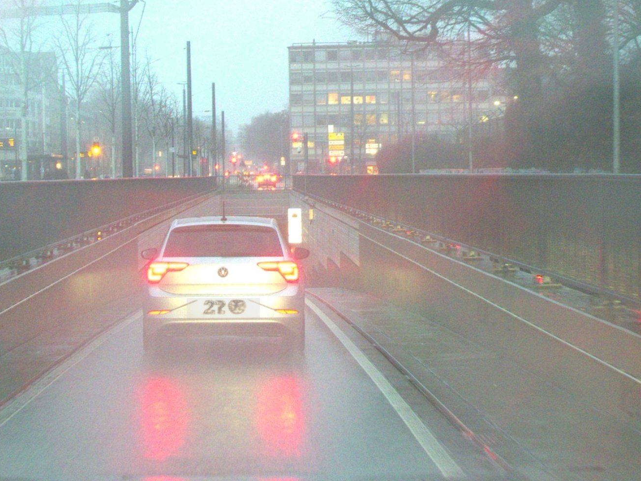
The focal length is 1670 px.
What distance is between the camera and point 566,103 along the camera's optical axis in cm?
5002

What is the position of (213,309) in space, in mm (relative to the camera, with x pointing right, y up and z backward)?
(-1049, -669, -16407)

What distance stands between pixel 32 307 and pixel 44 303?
0.92 meters

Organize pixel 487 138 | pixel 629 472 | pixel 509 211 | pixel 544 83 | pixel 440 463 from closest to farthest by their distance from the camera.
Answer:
pixel 629 472 < pixel 440 463 < pixel 509 211 < pixel 544 83 < pixel 487 138

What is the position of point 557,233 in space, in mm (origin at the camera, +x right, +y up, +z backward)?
(2115, 64, -14958)

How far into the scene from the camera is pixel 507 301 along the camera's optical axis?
1644 centimetres

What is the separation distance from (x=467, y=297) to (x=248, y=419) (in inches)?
173

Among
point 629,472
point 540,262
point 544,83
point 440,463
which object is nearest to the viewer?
point 629,472

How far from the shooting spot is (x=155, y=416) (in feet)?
53.4

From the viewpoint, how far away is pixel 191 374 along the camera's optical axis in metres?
16.4

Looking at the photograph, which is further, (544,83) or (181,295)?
(544,83)

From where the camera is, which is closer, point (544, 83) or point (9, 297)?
point (9, 297)

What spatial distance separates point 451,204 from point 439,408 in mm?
10926

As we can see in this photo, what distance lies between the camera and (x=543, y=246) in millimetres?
15780

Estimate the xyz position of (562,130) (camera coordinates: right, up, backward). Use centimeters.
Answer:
(732, 332, -5080)

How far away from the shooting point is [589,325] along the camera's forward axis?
41.1 feet

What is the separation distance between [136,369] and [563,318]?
460 cm

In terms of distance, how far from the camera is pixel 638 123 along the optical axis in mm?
43175

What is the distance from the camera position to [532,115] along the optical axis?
2314 inches

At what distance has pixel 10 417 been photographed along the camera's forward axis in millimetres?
11453

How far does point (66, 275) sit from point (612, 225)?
9858mm

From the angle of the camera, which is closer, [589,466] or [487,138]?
[589,466]

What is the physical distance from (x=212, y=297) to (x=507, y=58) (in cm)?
5288
